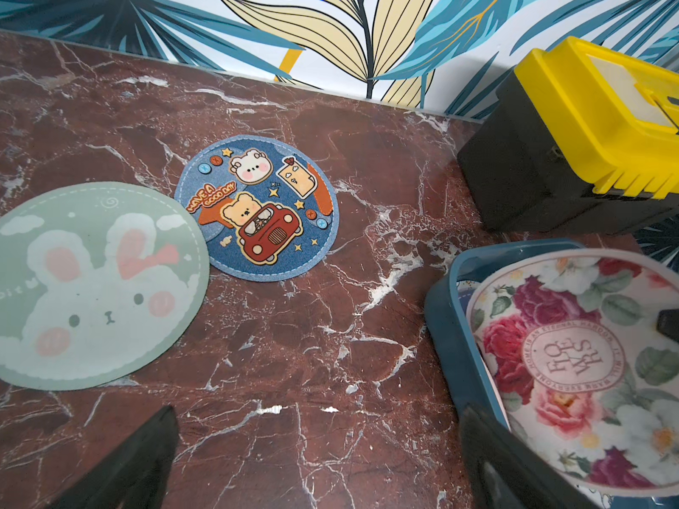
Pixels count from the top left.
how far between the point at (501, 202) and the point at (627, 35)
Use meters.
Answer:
I get 0.399m.
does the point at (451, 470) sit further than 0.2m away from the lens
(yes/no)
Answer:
Yes
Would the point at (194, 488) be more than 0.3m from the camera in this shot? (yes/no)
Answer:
No
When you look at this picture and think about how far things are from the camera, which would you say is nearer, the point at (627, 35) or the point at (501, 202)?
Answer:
Going with the point at (501, 202).
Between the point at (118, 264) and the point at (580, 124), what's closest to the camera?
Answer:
The nearer one is the point at (118, 264).
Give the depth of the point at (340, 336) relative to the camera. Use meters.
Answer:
It's 0.290m away.
